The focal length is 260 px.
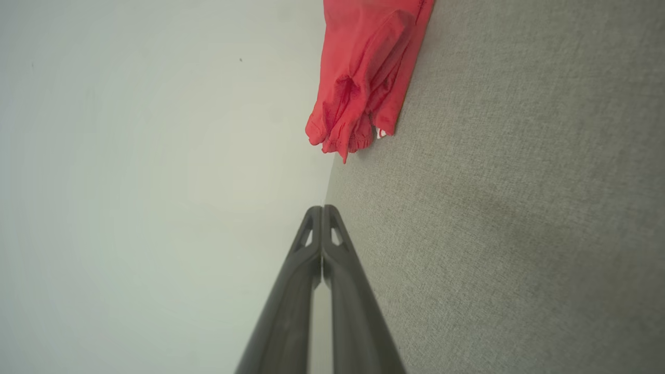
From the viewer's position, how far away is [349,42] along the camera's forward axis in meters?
0.213

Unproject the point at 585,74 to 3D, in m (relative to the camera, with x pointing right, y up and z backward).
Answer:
(0.114, 0.050, -0.108)

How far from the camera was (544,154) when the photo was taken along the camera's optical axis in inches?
4.73

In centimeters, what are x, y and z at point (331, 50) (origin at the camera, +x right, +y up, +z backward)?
(0.0, 13.5, -25.1)

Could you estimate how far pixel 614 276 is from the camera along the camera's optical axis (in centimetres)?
9.1

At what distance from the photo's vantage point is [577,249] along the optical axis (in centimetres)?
10.3

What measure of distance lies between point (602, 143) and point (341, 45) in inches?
7.74

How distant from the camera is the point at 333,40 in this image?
0.248 m

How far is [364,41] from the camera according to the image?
196 millimetres

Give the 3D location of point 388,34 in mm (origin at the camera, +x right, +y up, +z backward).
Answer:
(43, 114, -188)

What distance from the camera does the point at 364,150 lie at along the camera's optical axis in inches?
11.50

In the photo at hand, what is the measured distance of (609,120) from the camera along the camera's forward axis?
0.322 ft

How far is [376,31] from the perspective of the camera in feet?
0.625
